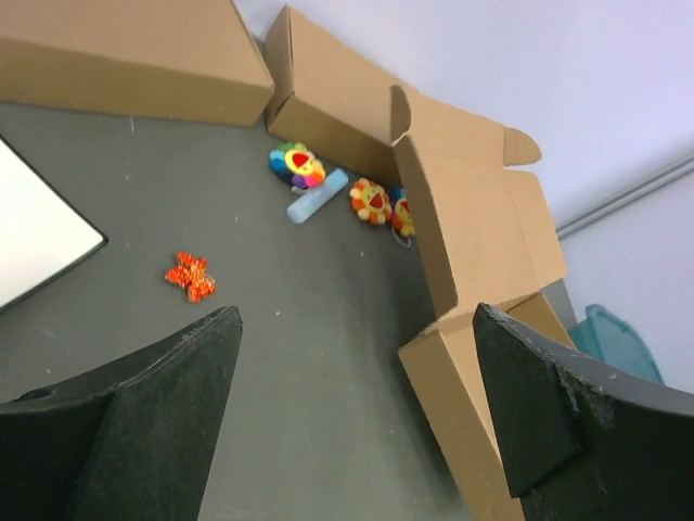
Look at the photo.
The nearer to the camera, of the surface at (395, 244) and the surface at (215, 457), is the surface at (215, 457).
Of the surface at (393, 42) and the surface at (313, 244), nearest the camera position is the surface at (313, 244).
From the surface at (313, 244) to the surface at (509, 215) it is two hundred fifty-two millimetres.
The surface at (529, 462) appears at a camera distance of one hundred one millimetres.
Along the camera's viewing axis, the surface at (509, 215) is five hundred thirty-seven millimetres out.
The depth of the surface at (348, 343) is four hundred fifty-one millimetres.
